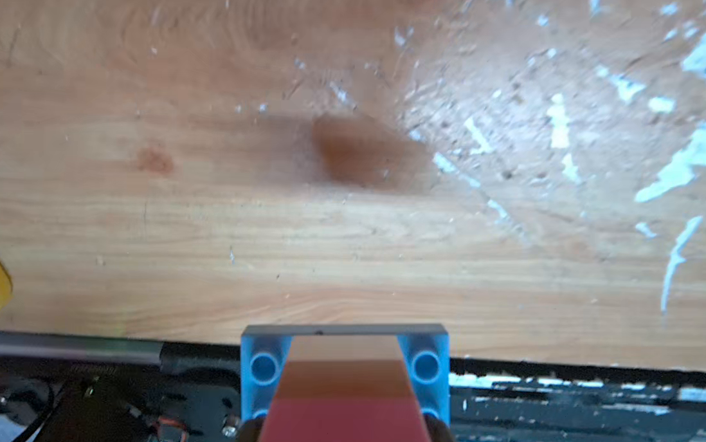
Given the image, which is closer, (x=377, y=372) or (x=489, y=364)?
(x=377, y=372)

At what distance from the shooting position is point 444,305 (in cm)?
21.7

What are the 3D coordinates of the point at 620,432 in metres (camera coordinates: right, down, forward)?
(0.154, 0.114, 0.263)

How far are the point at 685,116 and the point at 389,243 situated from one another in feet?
0.384

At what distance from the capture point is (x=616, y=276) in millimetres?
195

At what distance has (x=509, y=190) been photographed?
17.5 centimetres

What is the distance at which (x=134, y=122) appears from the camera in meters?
0.175

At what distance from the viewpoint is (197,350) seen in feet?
0.873

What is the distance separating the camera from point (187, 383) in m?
0.275

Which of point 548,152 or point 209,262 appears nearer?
point 548,152

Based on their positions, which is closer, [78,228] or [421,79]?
[421,79]

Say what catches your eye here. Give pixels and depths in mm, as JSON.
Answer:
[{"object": "light blue plate", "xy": [262, 363], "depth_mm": 124}]

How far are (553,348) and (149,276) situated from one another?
212mm

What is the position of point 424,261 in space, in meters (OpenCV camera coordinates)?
(0.032, 0.017, 0.202)

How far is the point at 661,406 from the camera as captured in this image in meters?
0.246

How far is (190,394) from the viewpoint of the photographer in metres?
0.281

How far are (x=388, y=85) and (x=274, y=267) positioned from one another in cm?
10.4

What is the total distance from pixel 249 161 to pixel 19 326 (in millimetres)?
206
